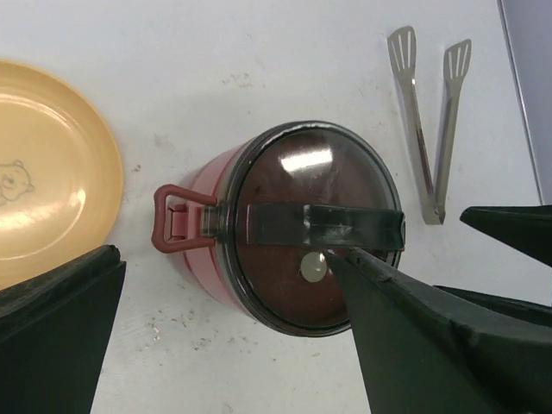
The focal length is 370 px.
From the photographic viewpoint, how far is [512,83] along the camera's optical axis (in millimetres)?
672

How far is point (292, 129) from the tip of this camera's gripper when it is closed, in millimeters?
120

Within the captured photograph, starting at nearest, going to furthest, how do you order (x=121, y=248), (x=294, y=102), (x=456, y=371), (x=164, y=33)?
1. (x=456, y=371)
2. (x=121, y=248)
3. (x=164, y=33)
4. (x=294, y=102)

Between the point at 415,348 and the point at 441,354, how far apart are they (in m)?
0.012

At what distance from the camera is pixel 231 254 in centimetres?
21.5

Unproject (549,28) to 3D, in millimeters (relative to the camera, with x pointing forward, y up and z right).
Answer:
(667, 301, 458)

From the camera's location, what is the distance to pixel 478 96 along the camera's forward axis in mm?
626

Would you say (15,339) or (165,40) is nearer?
(15,339)

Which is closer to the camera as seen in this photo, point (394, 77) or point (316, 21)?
point (316, 21)

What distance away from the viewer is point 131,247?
360 millimetres

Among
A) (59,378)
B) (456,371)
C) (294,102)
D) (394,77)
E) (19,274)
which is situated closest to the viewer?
(456,371)

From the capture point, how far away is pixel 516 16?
0.701m

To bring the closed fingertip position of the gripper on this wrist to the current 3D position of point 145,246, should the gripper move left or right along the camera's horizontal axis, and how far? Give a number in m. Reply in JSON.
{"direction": "left", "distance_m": 0.114}

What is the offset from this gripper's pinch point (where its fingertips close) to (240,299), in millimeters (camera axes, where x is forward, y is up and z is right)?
(74, -37, -4)

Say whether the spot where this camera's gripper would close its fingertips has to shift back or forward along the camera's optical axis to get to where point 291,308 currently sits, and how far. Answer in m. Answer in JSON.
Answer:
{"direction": "forward", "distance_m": 0.091}

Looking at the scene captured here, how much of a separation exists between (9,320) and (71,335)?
0.030m

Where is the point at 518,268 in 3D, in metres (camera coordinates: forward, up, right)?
(0.649, -0.103, 0.401)

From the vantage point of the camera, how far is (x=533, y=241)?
0.900 ft

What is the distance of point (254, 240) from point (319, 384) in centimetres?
31.6

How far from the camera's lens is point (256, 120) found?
0.435 meters

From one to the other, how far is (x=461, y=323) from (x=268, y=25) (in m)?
0.447

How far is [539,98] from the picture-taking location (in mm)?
707

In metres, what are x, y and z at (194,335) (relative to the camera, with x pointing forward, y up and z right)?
(0.385, -0.136, -0.086)

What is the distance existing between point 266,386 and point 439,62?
20.58 inches

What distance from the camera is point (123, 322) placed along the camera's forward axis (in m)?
0.352

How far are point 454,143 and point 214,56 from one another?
39.2cm
